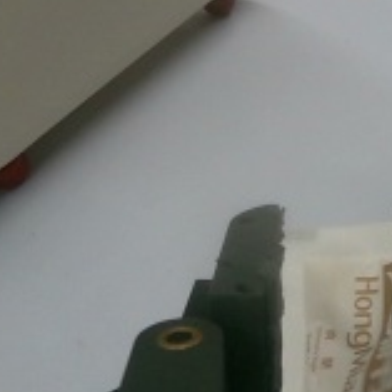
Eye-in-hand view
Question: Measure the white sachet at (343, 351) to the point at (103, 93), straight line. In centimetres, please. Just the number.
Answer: 15.8

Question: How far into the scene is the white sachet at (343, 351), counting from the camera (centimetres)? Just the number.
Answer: 11.5

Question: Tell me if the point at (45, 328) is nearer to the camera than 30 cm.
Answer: yes

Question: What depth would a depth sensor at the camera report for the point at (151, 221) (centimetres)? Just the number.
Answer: 18.2

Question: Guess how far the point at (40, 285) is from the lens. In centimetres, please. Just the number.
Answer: 17.5

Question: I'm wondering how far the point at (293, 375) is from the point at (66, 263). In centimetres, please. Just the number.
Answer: 8.3

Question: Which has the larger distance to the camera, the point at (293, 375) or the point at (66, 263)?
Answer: point at (66, 263)

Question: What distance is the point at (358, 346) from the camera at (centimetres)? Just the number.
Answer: 11.2

